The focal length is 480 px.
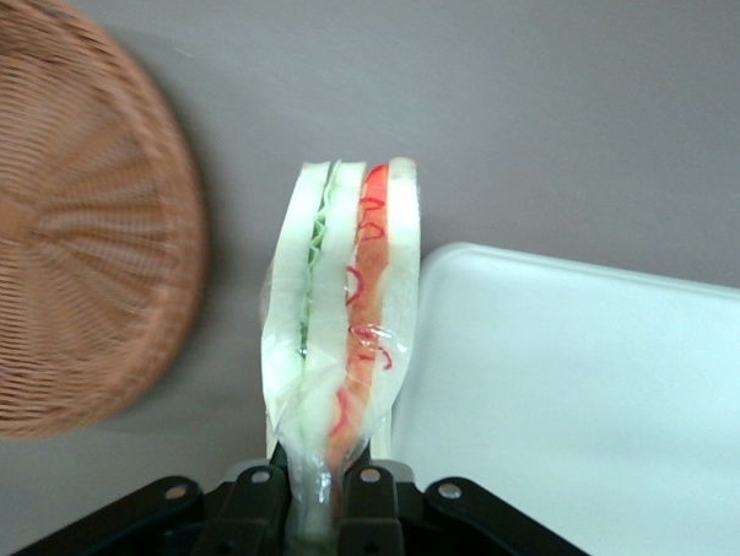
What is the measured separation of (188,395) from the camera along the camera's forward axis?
0.370 meters

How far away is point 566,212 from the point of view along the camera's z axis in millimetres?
337

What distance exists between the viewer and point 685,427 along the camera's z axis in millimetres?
367

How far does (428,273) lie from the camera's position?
1.126ft

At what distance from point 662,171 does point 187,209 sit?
0.316 meters

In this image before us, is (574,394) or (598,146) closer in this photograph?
(598,146)

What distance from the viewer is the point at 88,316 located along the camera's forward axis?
13.41 inches

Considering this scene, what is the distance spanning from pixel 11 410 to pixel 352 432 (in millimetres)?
320

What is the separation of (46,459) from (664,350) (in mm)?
497

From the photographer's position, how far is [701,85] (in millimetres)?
319

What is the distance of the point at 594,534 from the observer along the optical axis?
1.274 ft

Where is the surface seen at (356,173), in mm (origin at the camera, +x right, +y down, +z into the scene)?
(-5, -39, 179)

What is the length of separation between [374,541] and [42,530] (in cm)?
45.4

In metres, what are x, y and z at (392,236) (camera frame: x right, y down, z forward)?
(0.007, -0.014, 0.156)

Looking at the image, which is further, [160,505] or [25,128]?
[25,128]

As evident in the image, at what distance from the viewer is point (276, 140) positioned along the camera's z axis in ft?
1.081

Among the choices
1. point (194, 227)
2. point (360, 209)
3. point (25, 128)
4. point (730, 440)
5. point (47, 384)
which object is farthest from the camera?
point (730, 440)

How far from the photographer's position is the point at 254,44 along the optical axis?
318 millimetres

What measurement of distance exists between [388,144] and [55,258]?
0.248 metres

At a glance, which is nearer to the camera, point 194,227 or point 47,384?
point 194,227

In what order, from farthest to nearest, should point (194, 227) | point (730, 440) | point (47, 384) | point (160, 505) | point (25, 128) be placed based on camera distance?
1. point (730, 440)
2. point (47, 384)
3. point (25, 128)
4. point (194, 227)
5. point (160, 505)

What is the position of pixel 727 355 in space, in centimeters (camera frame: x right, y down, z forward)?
(26.6, 5.8, 35.4)

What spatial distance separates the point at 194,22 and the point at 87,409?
0.266 meters
